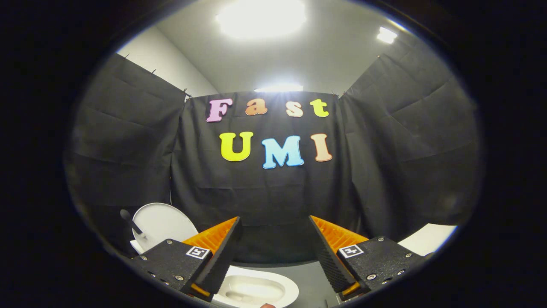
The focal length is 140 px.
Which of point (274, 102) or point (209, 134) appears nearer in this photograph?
point (209, 134)

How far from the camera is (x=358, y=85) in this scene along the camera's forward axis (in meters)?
1.041

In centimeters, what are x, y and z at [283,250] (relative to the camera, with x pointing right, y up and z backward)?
(4.7, -90.8, -98.8)

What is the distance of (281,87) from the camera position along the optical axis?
120.35 inches

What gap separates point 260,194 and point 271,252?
626 millimetres

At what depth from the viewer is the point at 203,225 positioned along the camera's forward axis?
100.2 cm

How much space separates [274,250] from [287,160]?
37.60 inches

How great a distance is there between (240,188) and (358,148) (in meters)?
1.059

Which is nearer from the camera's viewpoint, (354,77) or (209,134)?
(209,134)

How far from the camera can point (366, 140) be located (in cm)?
96.3

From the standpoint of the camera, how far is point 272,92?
1507 millimetres

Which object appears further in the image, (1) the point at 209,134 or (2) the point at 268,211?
(1) the point at 209,134

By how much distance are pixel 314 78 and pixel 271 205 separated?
314.3 cm

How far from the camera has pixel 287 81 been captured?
110.60 inches

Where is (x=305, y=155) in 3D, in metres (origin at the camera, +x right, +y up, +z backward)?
(0.252, 0.044, -1.241)

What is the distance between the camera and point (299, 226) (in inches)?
41.65

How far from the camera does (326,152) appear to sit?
1.238 metres
